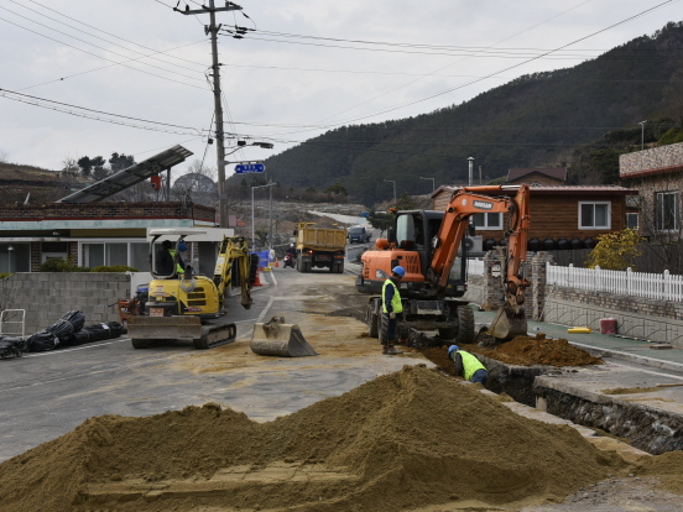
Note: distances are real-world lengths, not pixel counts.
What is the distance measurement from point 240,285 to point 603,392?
18424mm

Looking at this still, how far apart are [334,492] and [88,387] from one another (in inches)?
317

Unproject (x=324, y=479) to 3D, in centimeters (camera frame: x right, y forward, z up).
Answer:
(-14, 679, -183)

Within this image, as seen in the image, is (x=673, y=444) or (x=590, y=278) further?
(x=590, y=278)

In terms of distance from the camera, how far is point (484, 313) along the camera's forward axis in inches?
1059

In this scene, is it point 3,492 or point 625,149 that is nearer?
point 3,492

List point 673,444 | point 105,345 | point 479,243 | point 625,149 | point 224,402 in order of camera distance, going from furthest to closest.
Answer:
point 625,149
point 479,243
point 105,345
point 224,402
point 673,444

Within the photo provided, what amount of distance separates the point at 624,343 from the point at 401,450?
1275cm

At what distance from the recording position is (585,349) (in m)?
17.3

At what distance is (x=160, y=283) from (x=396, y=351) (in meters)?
5.94

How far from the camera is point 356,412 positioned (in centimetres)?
807

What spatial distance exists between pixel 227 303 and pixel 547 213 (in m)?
20.1

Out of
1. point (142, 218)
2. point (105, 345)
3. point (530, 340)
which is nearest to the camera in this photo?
point (530, 340)

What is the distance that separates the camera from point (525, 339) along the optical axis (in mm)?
16192

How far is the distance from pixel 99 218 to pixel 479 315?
16842 millimetres

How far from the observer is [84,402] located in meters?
12.0

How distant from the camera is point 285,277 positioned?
4586cm

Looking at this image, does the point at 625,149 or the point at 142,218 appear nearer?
the point at 142,218

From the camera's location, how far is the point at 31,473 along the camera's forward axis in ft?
23.2

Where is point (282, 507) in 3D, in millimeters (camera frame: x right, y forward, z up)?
(-456, 6448, -1954)

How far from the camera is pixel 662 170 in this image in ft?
112

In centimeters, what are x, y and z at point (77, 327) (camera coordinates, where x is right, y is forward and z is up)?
(-657, 2062, -177)

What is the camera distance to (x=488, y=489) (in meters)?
6.99
